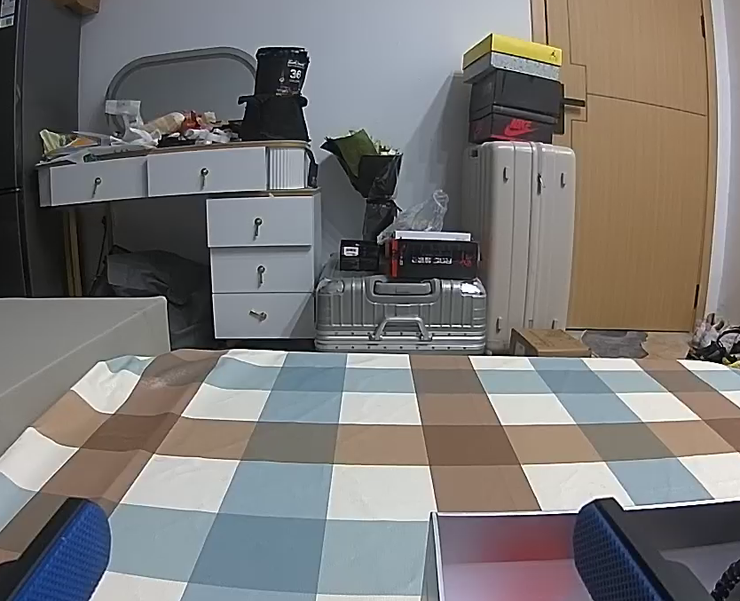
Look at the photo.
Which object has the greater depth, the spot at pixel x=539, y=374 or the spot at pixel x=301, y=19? spot at pixel x=301, y=19
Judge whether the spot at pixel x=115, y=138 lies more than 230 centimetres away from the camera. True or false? false
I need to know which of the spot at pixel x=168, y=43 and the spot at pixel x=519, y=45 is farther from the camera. spot at pixel x=168, y=43
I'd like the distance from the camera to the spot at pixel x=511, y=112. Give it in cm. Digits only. 167
